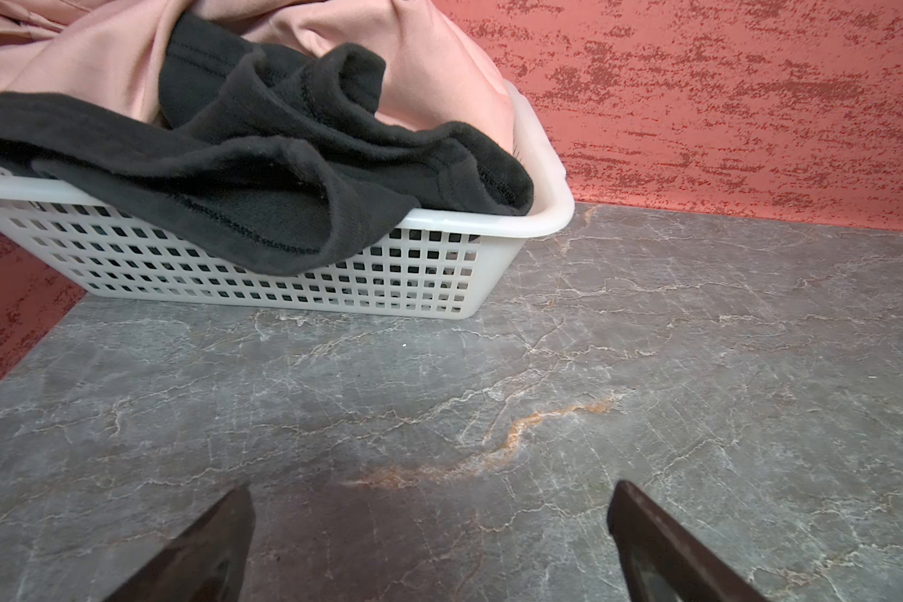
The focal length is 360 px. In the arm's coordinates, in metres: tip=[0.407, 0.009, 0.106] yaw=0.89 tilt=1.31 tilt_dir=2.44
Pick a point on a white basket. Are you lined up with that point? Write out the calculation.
White basket: pixel (433, 268)
Going straight down, the gripper lands at: (410, 596)
Offset right in the image ≈ 0.006 m
Offset up in the image ≈ 0.135 m
Image right, in the arm's axes = (cos(yaw), sin(yaw)) = (cos(0.89), sin(0.89)) = (0.629, 0.777)
Image up, in the arm's axes = (-sin(yaw), cos(yaw)) = (-0.777, 0.629)
Move = offset right · image right + offset up · image up = 0.006 · (0.629, 0.777) + 0.135 · (-0.777, 0.629) = (-0.101, 0.090) m
New position = tip + move = (0.407, 0.009) + (-0.101, 0.090) = (0.306, 0.099) m
Length of the move = √((-0.101)² + 0.090²) = 0.135 m
Lined up (within 0.02 m)? 0.135 ≥ 0.02, so no
